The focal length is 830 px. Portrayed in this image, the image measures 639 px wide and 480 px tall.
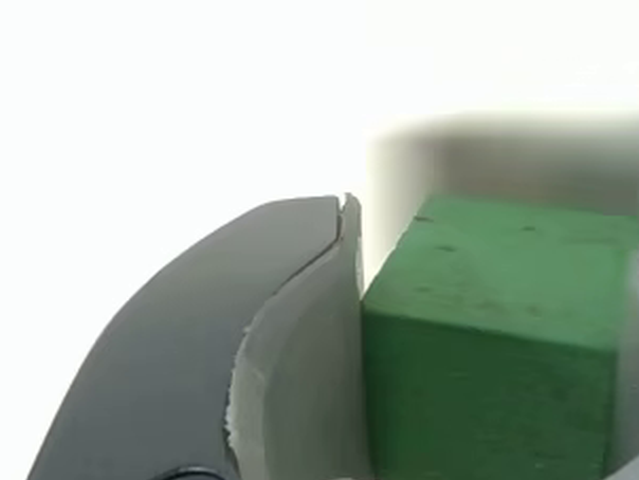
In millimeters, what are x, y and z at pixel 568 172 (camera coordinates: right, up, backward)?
(46, 12, -151)

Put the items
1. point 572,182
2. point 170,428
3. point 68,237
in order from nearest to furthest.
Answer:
point 170,428 < point 572,182 < point 68,237

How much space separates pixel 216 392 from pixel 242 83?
0.099 m

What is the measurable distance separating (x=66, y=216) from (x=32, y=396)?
0.258ft

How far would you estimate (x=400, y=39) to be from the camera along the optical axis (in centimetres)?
15.1

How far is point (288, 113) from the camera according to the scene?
0.169m

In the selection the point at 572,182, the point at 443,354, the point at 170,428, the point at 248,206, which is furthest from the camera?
the point at 248,206

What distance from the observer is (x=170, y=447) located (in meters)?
0.077

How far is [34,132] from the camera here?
0.199 meters

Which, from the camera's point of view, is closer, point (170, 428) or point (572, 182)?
point (170, 428)

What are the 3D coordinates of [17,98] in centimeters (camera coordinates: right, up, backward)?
(-6.9, 3.3, -19.6)

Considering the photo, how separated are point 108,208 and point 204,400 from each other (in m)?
0.129

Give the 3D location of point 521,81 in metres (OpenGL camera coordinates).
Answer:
(0.036, 0.028, -0.146)

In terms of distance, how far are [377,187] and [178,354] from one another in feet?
0.289

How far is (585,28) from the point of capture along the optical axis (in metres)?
0.137

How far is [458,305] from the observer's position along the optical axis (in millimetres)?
112

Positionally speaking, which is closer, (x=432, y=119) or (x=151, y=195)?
(x=432, y=119)

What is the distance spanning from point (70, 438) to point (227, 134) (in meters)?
0.105

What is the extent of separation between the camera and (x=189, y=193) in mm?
190

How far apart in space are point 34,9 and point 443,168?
0.094m

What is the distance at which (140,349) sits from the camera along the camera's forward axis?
0.296 feet

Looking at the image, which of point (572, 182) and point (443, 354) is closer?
point (443, 354)

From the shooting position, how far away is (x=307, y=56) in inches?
6.32
